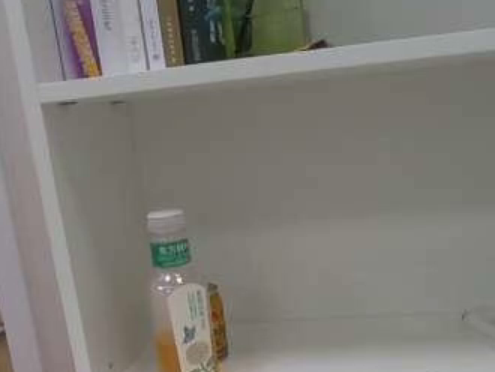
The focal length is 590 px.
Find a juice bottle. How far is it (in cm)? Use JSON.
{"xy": [179, 293], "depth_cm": 61.9}
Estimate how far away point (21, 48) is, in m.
0.561
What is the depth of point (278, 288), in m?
0.839
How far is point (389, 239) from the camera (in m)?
0.797
